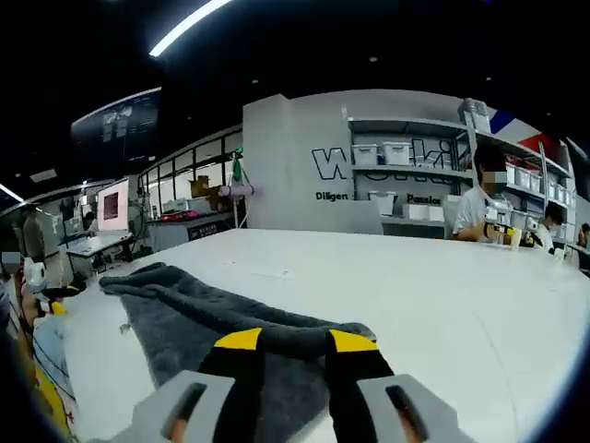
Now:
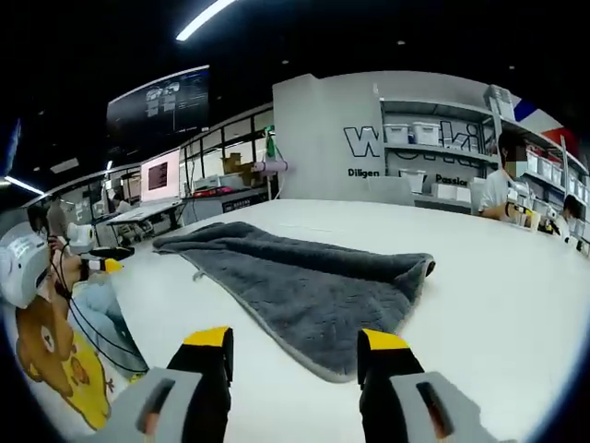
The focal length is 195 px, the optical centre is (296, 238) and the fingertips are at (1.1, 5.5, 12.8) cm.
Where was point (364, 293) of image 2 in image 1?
[272, 378]
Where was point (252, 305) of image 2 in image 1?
[158, 375]
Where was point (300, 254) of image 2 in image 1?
[214, 316]
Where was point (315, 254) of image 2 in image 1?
[228, 320]
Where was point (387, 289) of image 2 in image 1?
[305, 372]
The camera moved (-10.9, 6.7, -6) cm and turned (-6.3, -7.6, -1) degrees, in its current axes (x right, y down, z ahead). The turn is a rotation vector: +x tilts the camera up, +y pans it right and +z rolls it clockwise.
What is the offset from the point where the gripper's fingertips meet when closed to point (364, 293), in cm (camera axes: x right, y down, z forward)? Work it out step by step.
Same point in image 1: (272, 378)
Lens distortion: too large to triangulate
Depth ~ 28.1 cm
Right of the camera ~ 10.5 cm
Down from the camera ~ 8.5 cm
Offset = (right, down, depth) - fingertips = (10.5, 8.5, 28.1) - (1.1, 5.5, 12.8) = (9.4, 3.0, 15.3) cm
Would the fingertips close on that exact spot? no
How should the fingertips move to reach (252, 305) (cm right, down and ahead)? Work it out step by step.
Same point in image 1: (158, 375)
Lens distortion: too large to triangulate
Depth ~ 27.4 cm
Right of the camera ~ -6.6 cm
Down from the camera ~ 10.0 cm
Offset = (right, down, depth) - fingertips = (-6.6, 10.0, 27.4) - (1.1, 5.5, 12.8) = (-7.7, 4.5, 14.6) cm
Would the fingertips close on that exact spot? no
